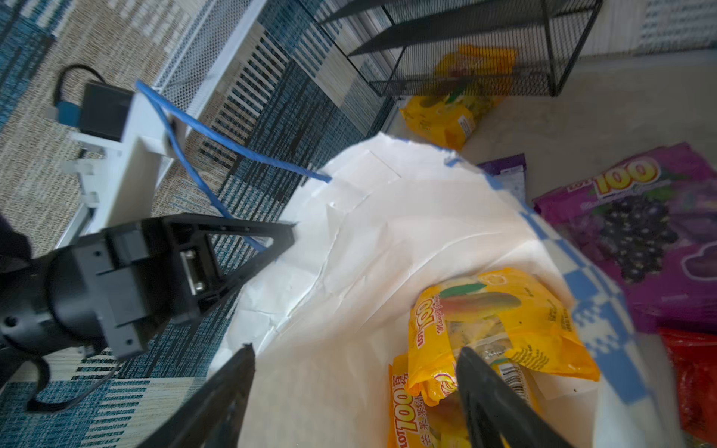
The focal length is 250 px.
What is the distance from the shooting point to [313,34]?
52.4 centimetres

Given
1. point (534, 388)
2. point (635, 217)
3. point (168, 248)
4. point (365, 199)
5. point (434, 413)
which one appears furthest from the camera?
point (434, 413)

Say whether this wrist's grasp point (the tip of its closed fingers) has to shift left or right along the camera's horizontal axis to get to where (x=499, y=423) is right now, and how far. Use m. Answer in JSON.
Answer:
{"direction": "right", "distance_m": 0.041}

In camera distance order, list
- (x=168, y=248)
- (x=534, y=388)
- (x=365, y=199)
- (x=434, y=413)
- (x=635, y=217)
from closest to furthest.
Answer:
1. (x=168, y=248)
2. (x=365, y=199)
3. (x=635, y=217)
4. (x=534, y=388)
5. (x=434, y=413)

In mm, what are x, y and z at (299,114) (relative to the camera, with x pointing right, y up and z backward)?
(-120, 220, -553)

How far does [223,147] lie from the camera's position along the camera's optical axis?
482mm

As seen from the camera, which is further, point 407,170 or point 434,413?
point 434,413

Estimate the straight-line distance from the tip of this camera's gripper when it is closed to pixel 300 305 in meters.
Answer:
0.127

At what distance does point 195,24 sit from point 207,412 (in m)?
0.508

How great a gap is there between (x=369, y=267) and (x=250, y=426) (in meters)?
0.160

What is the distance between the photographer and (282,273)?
7.90 inches

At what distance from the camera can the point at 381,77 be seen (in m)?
0.660

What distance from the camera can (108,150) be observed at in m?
0.150

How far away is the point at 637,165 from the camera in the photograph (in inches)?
9.93

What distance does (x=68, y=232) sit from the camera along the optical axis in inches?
14.82

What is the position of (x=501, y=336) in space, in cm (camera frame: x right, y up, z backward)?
(12.7, -9.3, -21.7)

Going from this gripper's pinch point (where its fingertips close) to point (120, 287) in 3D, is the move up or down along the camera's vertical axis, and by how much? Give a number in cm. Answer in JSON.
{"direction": "up", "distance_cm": 1.9}

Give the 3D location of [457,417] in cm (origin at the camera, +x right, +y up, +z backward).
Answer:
(11.5, -20.5, -28.1)

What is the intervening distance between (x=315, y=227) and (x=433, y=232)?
116 mm

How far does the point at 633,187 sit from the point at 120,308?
1.366 feet

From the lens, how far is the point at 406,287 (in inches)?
12.25

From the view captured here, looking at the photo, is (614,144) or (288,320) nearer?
(288,320)

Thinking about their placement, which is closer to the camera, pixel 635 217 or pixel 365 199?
pixel 365 199

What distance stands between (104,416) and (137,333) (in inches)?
23.38

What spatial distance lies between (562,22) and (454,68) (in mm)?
159

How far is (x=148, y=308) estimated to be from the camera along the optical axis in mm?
134

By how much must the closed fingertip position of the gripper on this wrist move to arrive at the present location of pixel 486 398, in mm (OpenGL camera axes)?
(40, 1, 20)
